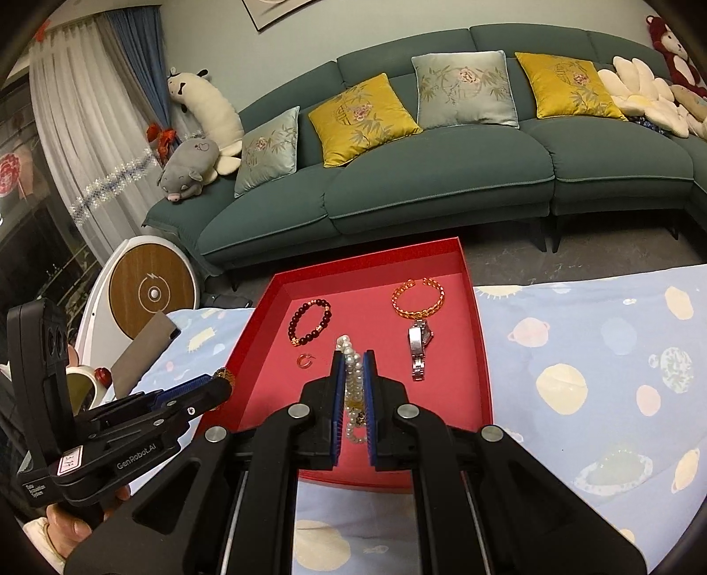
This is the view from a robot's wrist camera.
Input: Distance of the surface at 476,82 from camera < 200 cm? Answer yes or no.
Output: yes
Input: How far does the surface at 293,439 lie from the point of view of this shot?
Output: 6.6 cm
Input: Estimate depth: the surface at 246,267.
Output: 151.6 cm
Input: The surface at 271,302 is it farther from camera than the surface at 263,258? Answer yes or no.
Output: no
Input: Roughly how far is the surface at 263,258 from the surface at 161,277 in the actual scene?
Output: 49.2 cm
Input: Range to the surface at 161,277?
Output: 97.6 cm
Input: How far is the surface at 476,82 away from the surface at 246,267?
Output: 150.1 cm
